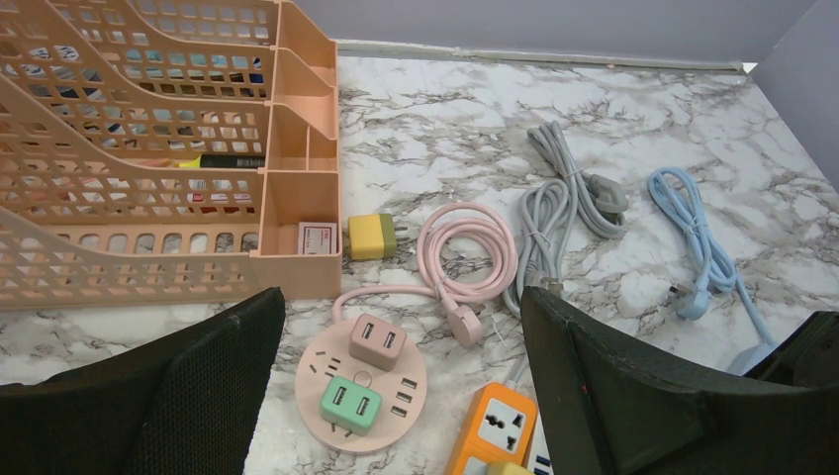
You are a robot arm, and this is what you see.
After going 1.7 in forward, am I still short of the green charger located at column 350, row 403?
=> no
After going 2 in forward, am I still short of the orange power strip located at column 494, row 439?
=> no
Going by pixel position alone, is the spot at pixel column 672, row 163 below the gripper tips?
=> no
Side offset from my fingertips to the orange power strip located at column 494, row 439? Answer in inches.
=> 2.5 in to the right
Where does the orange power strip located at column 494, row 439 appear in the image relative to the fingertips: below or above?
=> below
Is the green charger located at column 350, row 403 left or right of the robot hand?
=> left
